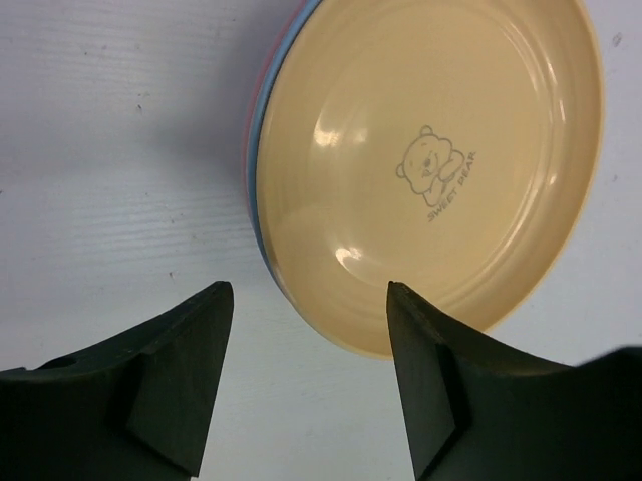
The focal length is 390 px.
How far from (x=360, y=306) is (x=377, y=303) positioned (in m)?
0.012

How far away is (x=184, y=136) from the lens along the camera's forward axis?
19.9cm

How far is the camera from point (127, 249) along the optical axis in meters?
0.213

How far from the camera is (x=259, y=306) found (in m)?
0.254

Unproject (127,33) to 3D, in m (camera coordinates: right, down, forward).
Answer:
(-0.088, -0.096, 0.174)

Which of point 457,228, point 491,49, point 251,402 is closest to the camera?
point 491,49

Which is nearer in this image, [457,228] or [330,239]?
[330,239]

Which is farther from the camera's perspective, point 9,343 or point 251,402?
point 251,402

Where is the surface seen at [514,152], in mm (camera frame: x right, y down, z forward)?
(108, -53, 222)

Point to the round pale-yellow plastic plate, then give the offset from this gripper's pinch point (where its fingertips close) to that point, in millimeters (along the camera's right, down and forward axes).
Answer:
(431, 150), offset (61, -65, 52)

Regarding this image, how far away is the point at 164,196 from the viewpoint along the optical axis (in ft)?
0.682

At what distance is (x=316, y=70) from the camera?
16.0cm

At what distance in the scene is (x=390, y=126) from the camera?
18.8cm

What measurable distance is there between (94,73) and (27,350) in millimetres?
157

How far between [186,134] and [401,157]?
11.0 centimetres

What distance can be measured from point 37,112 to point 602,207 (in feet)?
1.265

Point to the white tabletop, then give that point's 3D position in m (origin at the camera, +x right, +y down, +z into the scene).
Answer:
[110, 150], at (-0.105, -0.047, 0.191)

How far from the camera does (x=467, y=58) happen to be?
187 mm

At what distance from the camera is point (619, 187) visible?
313mm
